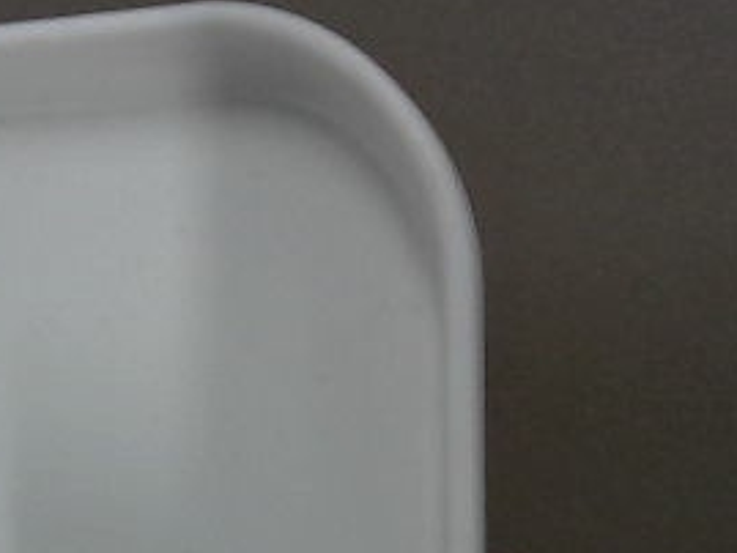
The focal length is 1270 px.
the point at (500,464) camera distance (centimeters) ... 19.7
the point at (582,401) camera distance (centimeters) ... 19.4
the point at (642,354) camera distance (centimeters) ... 19.1
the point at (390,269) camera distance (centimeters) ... 20.0
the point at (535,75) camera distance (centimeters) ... 20.1
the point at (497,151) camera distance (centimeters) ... 20.2
